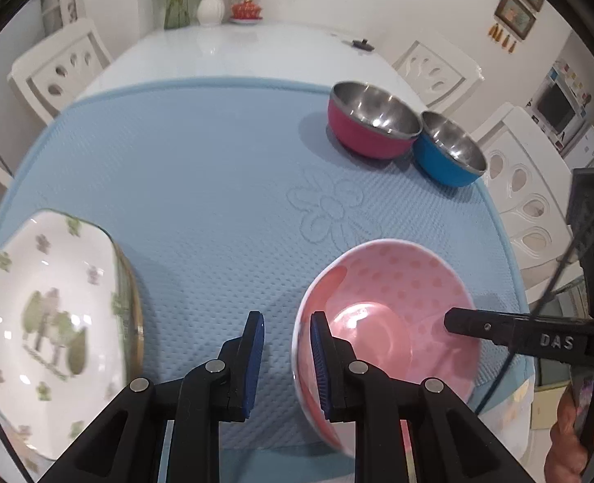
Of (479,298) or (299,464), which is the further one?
(479,298)

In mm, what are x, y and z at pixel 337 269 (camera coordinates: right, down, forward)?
(25, 17, 150)

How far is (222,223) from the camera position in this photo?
210mm

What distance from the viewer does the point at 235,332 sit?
0.170 meters

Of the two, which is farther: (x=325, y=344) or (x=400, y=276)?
(x=400, y=276)

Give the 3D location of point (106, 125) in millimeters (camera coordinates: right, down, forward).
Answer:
(-258, -165, 243)

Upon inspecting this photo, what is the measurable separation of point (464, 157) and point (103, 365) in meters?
0.463

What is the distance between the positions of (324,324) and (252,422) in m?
0.105

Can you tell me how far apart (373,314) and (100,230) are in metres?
0.208

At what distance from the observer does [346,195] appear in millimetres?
254

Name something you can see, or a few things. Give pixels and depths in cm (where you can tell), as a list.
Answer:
- pink dotted bowl (394,305): 18.1 cm
- magenta steel bowl (372,121)
- blue steel bowl (449,149)
- blue mat (214,178): 23.1 cm
- white table (247,51): 44.2 cm

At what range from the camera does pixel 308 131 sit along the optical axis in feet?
0.961

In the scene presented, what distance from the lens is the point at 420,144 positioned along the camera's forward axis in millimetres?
278

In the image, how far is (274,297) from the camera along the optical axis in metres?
0.188

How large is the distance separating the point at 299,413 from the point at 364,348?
0.221 feet

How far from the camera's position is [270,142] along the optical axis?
0.884 ft

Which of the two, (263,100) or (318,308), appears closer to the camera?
(318,308)

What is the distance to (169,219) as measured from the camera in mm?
201
